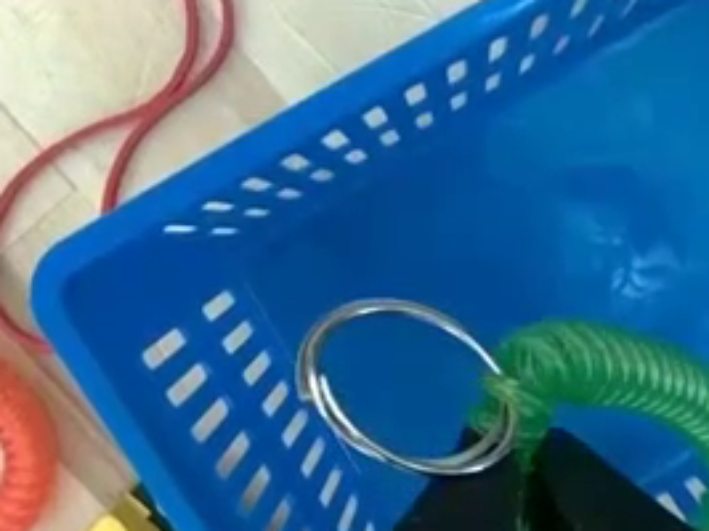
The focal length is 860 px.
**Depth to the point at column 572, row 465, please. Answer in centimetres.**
8.9 centimetres.

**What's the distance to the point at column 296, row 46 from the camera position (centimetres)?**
17.5 centimetres.

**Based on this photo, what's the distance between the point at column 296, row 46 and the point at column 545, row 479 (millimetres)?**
114 millimetres.

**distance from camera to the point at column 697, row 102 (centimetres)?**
17.0 centimetres.

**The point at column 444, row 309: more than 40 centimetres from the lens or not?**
No.

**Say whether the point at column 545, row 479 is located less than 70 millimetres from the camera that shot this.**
No.

